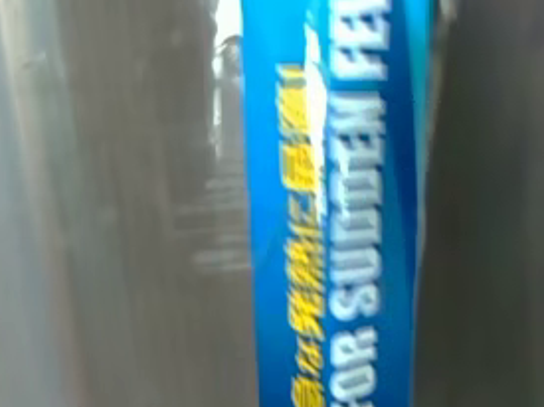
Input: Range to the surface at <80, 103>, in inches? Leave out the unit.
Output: 6.8
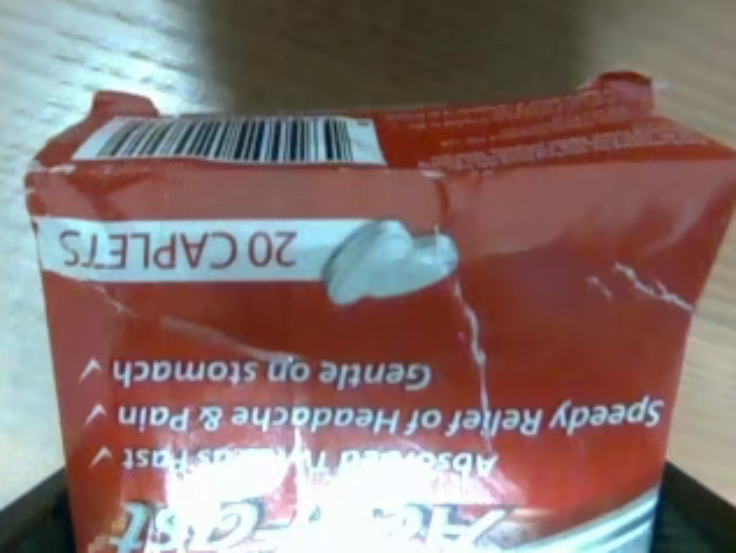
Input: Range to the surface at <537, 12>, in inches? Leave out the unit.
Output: 5.3
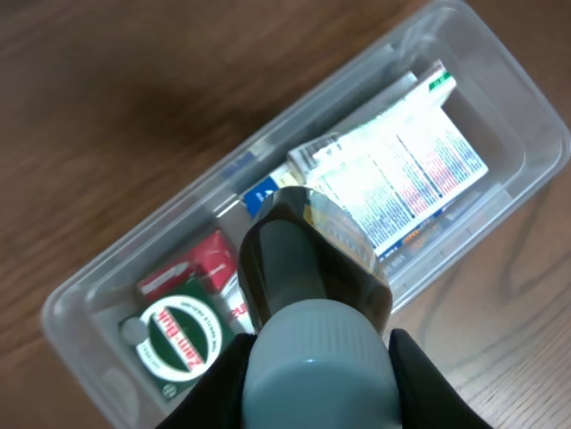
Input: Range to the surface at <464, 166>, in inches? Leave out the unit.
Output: 11.7
